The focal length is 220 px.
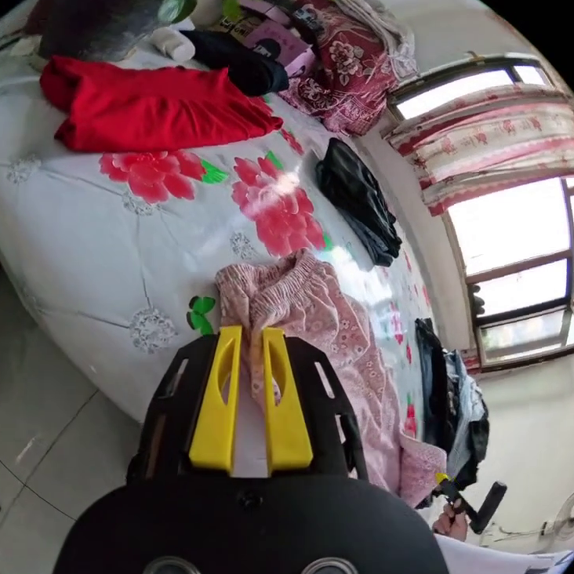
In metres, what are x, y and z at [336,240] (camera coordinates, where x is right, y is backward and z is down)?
(0.097, -0.434, -0.093)

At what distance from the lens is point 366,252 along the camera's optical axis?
0.580m

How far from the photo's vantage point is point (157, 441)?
50mm

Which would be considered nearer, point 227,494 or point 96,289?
point 227,494

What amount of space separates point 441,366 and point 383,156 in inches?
55.13

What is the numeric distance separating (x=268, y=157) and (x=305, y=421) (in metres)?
0.391

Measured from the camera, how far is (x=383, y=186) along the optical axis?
142.0 cm

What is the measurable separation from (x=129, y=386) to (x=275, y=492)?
12.6cm

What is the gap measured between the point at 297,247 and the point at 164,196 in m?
0.188

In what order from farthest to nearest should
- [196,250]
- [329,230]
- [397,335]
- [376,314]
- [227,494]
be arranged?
[397,335] > [376,314] > [329,230] > [196,250] > [227,494]

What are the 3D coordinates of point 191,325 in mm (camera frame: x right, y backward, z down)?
(-73, -157, 28)

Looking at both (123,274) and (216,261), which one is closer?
(123,274)

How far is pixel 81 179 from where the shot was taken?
11.8cm

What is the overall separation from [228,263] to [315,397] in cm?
16.4

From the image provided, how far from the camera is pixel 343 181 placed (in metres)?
0.461

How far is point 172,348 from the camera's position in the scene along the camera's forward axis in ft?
0.455

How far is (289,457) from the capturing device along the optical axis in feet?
0.176

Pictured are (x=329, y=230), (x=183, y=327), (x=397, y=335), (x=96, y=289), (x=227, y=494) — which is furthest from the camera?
(x=397, y=335)

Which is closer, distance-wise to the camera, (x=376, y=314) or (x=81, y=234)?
(x=81, y=234)

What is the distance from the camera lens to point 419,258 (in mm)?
1650

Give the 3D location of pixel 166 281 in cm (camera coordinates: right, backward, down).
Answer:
(-9.1, -15.3, -0.7)

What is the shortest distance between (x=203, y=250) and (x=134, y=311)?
86 millimetres

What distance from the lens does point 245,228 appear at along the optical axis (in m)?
0.249
